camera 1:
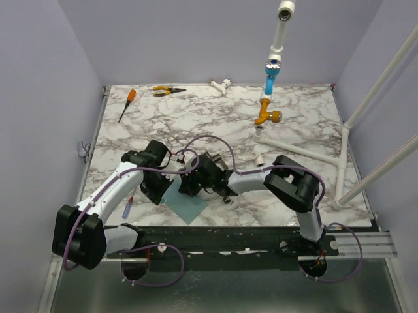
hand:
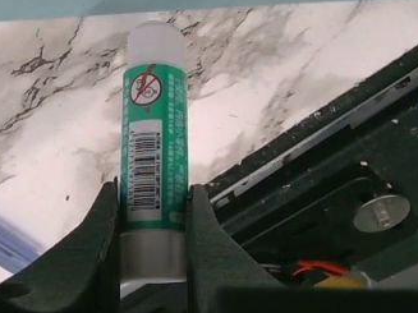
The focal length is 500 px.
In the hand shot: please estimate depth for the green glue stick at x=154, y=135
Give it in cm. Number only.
13.6
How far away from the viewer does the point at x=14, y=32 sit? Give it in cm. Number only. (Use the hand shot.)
17.1
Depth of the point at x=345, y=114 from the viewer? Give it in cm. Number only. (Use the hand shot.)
23.4
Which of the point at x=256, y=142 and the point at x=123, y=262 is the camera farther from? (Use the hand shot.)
point at x=256, y=142
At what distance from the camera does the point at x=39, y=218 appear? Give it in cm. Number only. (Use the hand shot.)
24.5
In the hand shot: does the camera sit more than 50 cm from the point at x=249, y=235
no
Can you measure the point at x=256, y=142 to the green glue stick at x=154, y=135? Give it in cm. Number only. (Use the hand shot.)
9.9
